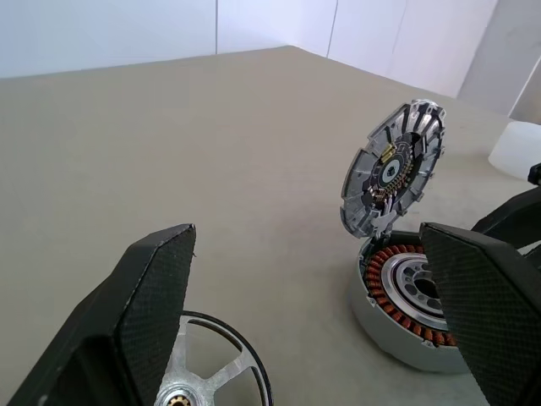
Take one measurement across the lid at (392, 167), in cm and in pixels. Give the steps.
Physical size ≈ 8.0 cm
Edges: (358, 237), (427, 99)
Size in pixels = sqrt((427 - 358)^2 + (237 - 99)^2) = 154 px
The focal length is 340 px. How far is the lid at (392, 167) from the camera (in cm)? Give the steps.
Distance from the camera = focal length * physical size / size in pixels = 340 * 8.0 / 154 = 17.7 cm
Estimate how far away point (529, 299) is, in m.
0.060
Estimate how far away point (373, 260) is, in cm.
19.7
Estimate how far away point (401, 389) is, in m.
0.158
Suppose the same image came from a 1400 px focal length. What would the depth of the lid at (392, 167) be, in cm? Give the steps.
Distance from the camera = focal length * physical size / size in pixels = 1400 * 8.0 / 154 = 72.7 cm
